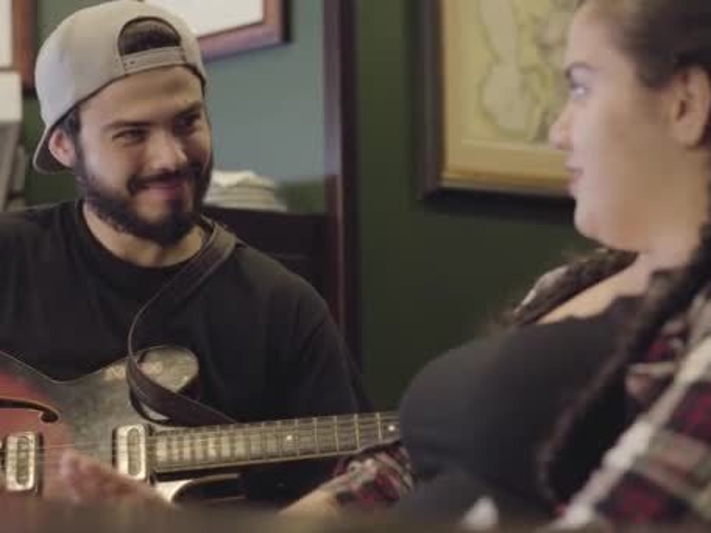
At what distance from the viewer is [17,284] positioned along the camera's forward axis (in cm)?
169

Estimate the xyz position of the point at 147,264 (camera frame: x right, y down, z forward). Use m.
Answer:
(-0.30, 0.00, 1.69)

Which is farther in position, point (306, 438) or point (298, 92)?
point (298, 92)

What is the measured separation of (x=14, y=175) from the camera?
7.84ft

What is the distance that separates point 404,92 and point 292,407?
30.7 inches

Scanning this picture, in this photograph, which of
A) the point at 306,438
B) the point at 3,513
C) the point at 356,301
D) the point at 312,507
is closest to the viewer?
the point at 3,513

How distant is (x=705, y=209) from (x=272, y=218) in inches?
48.6

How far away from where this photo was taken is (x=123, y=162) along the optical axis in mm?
1704

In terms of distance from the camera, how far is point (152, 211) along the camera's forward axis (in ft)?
5.51

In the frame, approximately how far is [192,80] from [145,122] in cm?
10

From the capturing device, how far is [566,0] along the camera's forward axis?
7.74 ft

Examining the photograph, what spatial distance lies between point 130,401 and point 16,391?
0.16 m

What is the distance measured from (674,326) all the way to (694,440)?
0.43 ft

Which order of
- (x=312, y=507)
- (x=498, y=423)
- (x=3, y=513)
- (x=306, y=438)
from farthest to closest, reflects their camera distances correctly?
(x=306, y=438)
(x=312, y=507)
(x=498, y=423)
(x=3, y=513)

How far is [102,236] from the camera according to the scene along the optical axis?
173cm

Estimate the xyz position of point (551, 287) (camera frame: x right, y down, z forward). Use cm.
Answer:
(17, 2, 105)

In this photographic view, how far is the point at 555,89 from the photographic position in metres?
2.37

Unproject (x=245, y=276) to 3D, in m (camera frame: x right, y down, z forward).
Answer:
(-0.16, 0.01, 1.71)

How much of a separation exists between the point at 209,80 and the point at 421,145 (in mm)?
455

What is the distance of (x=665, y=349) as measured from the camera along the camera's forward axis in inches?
30.9

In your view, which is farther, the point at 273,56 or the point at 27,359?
the point at 273,56

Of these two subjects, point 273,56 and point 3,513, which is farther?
point 273,56

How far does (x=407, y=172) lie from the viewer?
222 centimetres
